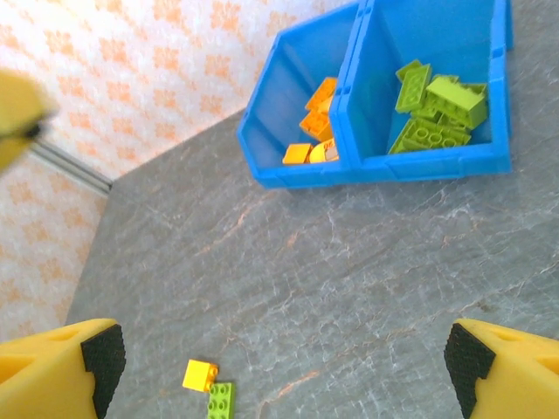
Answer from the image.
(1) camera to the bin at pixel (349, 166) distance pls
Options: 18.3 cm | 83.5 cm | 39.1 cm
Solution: 39.1 cm
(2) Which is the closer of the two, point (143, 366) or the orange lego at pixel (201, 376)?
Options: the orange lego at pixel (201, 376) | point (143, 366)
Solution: the orange lego at pixel (201, 376)
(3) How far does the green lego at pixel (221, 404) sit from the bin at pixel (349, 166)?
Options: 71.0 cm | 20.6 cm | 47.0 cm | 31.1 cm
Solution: 31.1 cm
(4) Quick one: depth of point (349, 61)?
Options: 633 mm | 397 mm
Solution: 397 mm
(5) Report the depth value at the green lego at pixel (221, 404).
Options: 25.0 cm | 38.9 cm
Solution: 38.9 cm
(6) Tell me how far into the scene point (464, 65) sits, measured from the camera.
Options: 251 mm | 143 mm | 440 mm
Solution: 440 mm
